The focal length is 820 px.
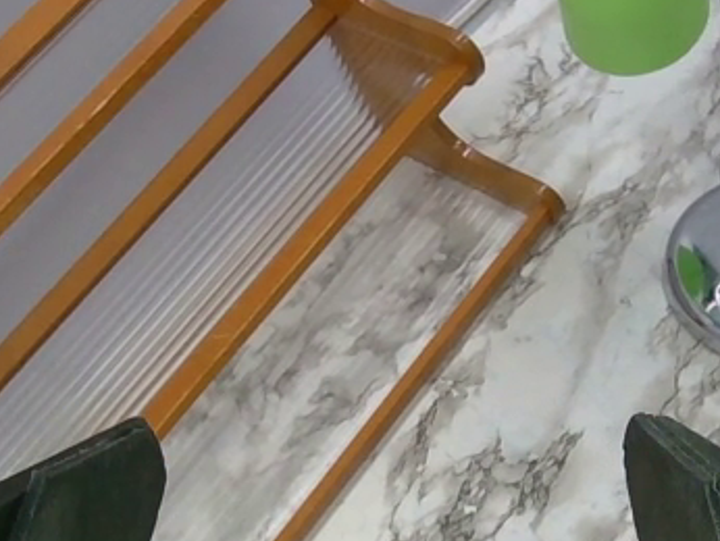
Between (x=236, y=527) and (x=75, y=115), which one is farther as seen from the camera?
(x=236, y=527)

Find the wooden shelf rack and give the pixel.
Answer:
(175,217)

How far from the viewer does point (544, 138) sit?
0.673 metres

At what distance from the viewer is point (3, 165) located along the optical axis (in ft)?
1.545

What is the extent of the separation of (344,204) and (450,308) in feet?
0.524

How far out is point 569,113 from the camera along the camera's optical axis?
2.223 ft

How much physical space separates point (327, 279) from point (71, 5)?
0.291 metres

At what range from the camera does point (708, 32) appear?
0.671 meters

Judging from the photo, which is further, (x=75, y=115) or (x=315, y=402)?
(x=315, y=402)

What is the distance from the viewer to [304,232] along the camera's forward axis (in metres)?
0.497

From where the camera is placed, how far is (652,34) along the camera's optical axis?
43.3 cm

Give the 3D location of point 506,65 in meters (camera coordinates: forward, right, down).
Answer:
(0.730, 0.131, -0.181)

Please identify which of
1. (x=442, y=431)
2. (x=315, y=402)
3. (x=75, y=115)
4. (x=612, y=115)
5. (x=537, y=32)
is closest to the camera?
(x=75, y=115)

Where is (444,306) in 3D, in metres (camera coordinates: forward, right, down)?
(0.623, 0.065, 0.028)

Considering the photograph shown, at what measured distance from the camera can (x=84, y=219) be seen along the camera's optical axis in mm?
574

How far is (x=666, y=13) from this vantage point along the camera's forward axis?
42.1 cm

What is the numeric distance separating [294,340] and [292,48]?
22.1 cm

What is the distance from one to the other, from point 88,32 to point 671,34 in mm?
325
